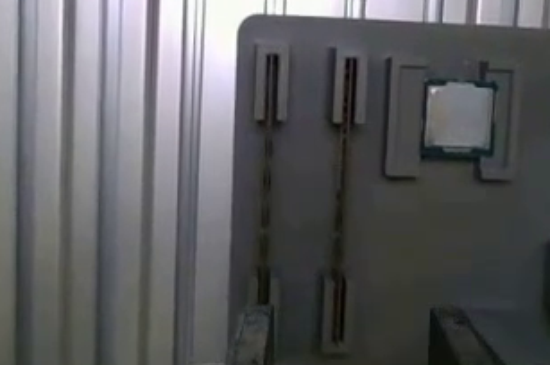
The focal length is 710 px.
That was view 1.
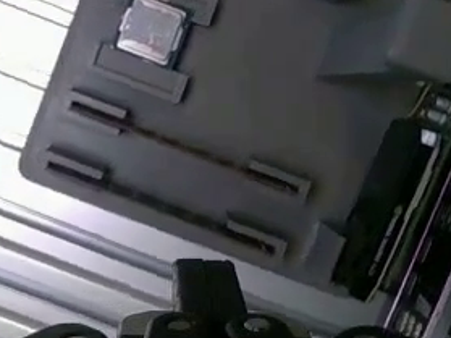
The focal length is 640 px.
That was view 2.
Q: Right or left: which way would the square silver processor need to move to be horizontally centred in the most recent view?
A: right
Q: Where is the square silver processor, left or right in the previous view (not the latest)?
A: right
